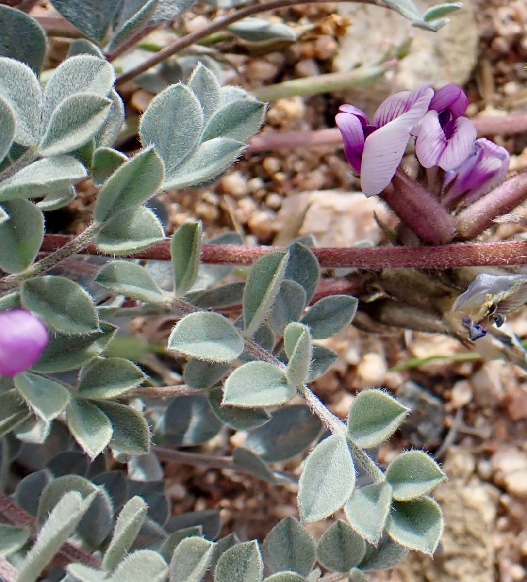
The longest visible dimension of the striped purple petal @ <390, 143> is 1.5 cm.
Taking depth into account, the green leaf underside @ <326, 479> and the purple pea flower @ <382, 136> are 4.1 cm apart.
